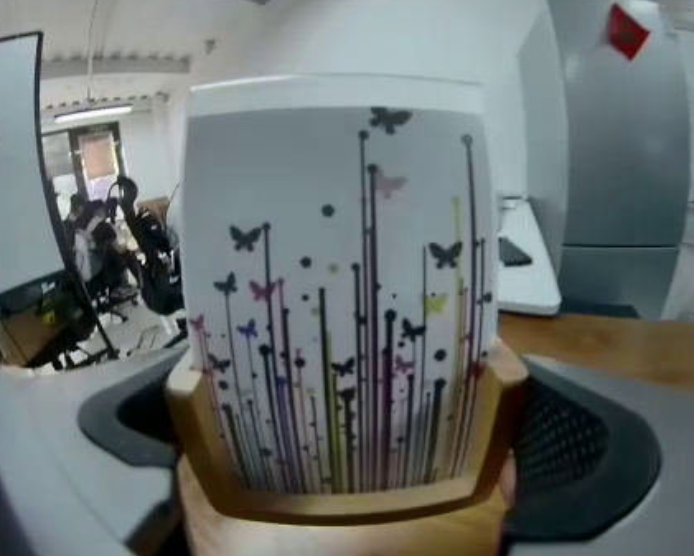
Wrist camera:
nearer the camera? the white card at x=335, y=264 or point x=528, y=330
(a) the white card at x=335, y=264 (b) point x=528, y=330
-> a
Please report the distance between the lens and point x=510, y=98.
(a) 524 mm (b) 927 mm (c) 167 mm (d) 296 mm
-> b
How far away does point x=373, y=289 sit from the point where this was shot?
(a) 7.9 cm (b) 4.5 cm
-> a
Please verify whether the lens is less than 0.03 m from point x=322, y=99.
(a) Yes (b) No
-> b
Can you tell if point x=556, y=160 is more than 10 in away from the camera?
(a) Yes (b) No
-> a
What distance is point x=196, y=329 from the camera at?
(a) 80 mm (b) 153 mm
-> a
